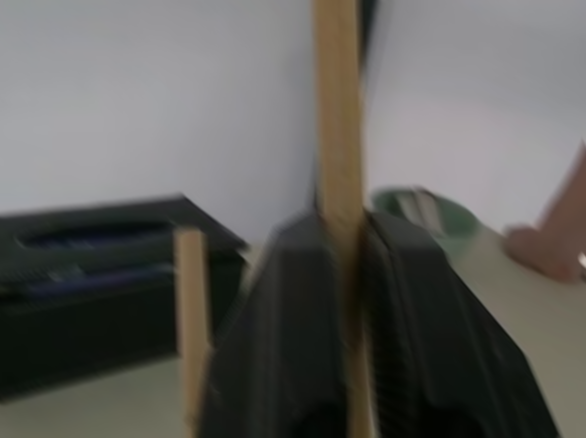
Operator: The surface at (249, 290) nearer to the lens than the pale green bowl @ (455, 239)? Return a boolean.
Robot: true
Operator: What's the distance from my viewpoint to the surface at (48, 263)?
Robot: 40.8cm
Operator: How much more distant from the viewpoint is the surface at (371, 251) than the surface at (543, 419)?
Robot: 2.5cm
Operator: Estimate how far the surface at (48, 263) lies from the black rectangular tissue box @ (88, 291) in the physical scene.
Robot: 3.5cm
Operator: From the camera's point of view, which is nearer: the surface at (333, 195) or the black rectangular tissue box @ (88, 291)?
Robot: the surface at (333, 195)
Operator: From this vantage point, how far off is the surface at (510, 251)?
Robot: 73.8cm
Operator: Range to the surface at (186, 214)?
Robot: 51.1cm
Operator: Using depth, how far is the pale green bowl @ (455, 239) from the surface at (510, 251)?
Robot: 13.7cm
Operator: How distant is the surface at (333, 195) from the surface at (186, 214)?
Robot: 42.9cm
